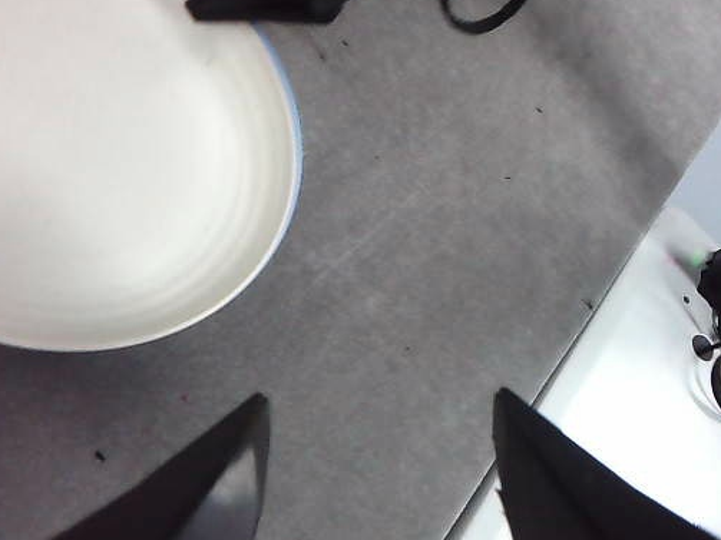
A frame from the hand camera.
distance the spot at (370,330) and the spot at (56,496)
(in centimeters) 17.1
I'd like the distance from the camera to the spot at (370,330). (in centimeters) 37.1
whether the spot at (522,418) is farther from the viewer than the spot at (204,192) No.
